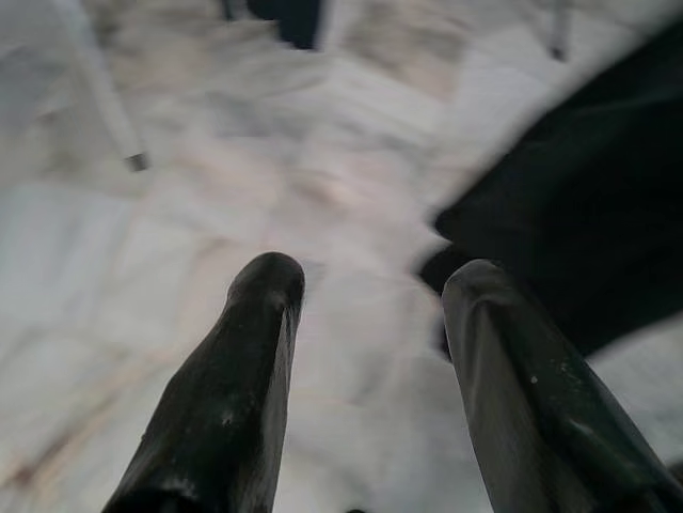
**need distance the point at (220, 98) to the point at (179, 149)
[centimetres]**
15.6 centimetres.

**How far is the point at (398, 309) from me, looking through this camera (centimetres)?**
81.2 centimetres.

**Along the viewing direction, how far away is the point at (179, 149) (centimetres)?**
89.4 centimetres.

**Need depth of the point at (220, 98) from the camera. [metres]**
0.957 metres.

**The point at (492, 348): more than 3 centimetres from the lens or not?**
Yes.

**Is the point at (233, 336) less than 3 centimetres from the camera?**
No.

